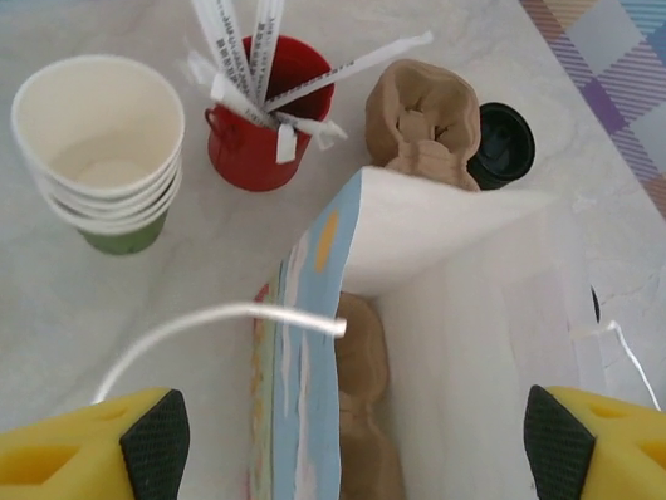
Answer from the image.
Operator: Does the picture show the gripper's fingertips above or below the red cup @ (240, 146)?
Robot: In the picture, the gripper's fingertips are below the red cup @ (240, 146).
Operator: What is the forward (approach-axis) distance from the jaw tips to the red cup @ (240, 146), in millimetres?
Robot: 321 mm or so.
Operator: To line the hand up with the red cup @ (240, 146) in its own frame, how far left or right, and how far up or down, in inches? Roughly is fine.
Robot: The gripper should go 4 in left and 2 in down.
